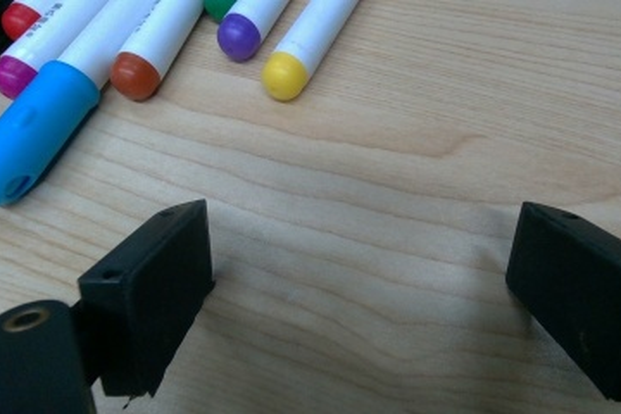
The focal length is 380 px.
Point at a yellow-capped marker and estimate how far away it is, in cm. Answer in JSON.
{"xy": [290, 71], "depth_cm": 12.2}
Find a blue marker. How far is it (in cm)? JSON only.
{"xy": [31, 130], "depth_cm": 10.9}
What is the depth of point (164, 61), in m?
0.13
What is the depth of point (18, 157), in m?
0.11
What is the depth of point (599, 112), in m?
0.13
